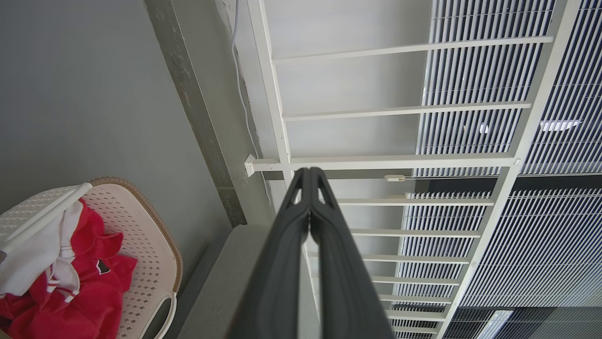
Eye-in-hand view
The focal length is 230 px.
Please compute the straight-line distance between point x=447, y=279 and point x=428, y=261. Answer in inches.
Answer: 8.4 in
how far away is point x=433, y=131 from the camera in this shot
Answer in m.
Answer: 0.808 m
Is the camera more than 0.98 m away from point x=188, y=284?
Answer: No
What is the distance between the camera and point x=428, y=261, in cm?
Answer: 107.4 cm
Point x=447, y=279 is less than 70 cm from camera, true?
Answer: No
